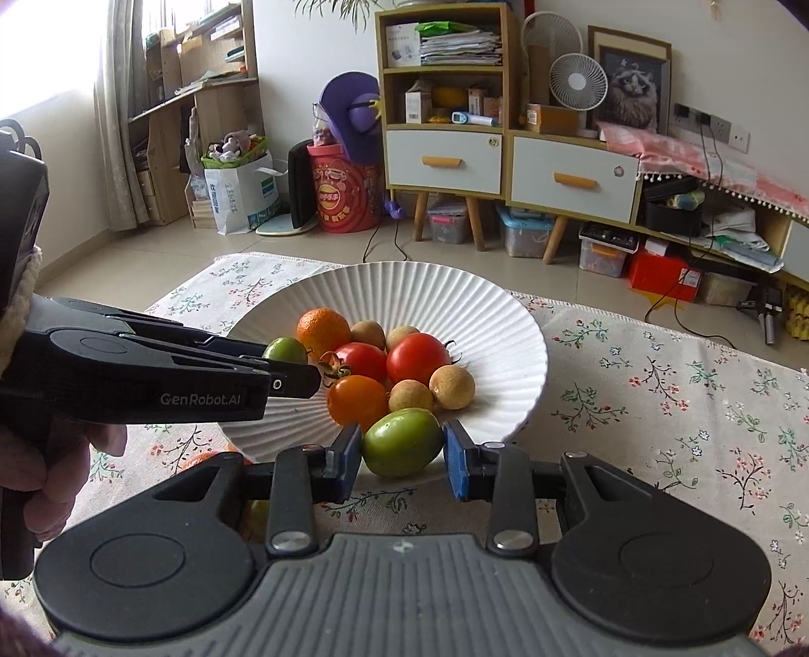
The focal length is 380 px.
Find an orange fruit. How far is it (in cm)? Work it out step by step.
Location: (358, 397)
Opposite edges: (334, 420), (379, 383)
Size in the image = √((379 − 334)² + (420 − 383)²) = 58 px
Actual size ≈ 3.2 cm
Depth = focal length × actual size ÷ size in the image = 380 × 3.2 ÷ 58 = 21.0 cm
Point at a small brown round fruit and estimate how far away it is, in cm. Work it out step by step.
Location: (450, 382)
Opposite edges: (440, 367), (465, 405)
Size in the image = √((465 − 440)² + (405 − 367)²) = 45 px
Actual size ≈ 2.4 cm
Depth = focal length × actual size ÷ size in the image = 380 × 2.4 ÷ 45 = 20.3 cm
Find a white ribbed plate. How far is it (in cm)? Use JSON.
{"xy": [450, 304], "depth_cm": 28.1}
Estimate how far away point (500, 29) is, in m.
0.749
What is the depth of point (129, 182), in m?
1.573
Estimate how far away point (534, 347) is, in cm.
21.7
